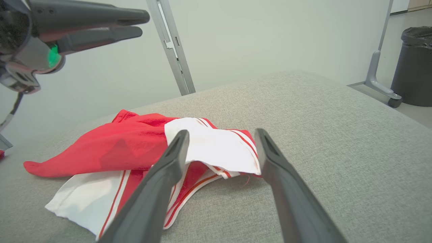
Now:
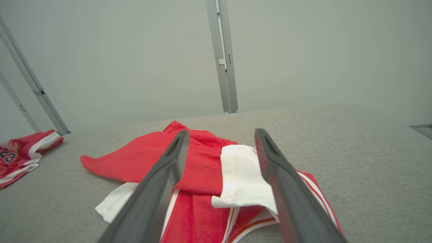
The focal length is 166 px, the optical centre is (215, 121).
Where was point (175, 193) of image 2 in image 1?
[127, 175]
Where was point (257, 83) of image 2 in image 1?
[209, 64]
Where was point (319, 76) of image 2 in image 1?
[264, 49]
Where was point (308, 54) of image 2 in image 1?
[251, 29]
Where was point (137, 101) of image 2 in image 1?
[86, 100]
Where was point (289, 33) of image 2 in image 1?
[231, 10]
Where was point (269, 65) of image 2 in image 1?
[218, 44]
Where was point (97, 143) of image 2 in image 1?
[42, 149]
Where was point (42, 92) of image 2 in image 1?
out of view
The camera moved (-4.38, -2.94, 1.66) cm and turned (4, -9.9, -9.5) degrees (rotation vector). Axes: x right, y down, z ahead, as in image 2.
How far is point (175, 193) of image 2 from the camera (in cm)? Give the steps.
Match in image 1: (127, 175)
Lens distortion: small
With the camera's turn undone = (127, 175) rotated by (-4, 9.9, 9.5) degrees = (151, 171)
Parallax in x = 151 - 175 = -24 px
Pixels from centre = 151 - 215 = -64 px
Depth = (focal length * move right - pixels from centre * move ahead) / parallax = (166 * (-4.38) - (-64) * 1.66) / (-24) = (-727.08 - (-106.24)) / (-24) = -620.84 / (-24) = 25.9 cm
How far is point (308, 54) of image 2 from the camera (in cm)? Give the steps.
Match in image 1: (251, 29)
Lens distortion: small
With the camera's turn undone = (251, 29) rotated by (-4, 9.9, 9.5) degrees = (295, 48)
Parallax in x = 295 - 308 = -13 px
Pixels from centre = 295 - 215 = 80 px
Depth = (focal length * move right - pixels from centre * move ahead) / parallax = (166 * (-4.38) - 80 * 1.66) / (-13) = (-727.08 - 132.8) / (-13) = -859.88 / (-13) = 66.1 cm
